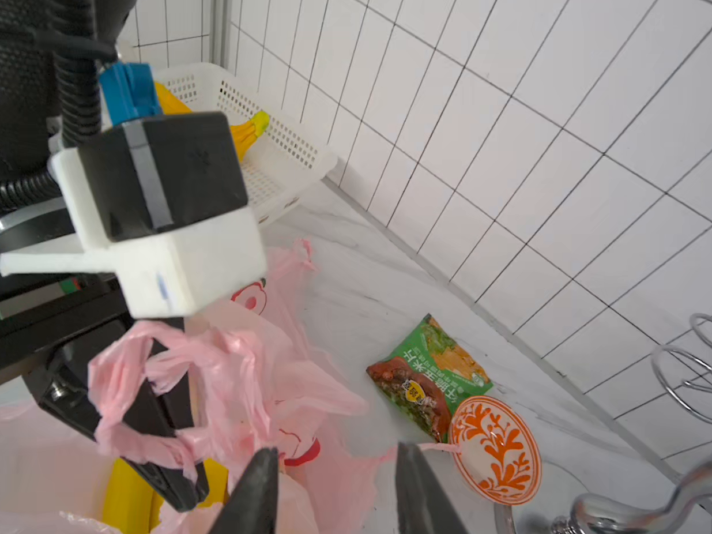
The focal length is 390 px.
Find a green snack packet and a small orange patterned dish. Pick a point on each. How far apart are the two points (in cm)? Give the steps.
Green snack packet: pixel (429, 373), depth ≈ 53.5 cm
Small orange patterned dish: pixel (498, 460), depth ≈ 49.4 cm
Gap across the image ≈ 12.0 cm
Depth gap = 53.5 - 49.4 = 4.1 cm
Distance = √(gap across the image² + depth gap²) = √(12.0² + 4.1²) = 12.7 cm
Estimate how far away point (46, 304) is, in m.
0.133
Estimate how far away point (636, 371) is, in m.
0.571
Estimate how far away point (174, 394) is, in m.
0.159
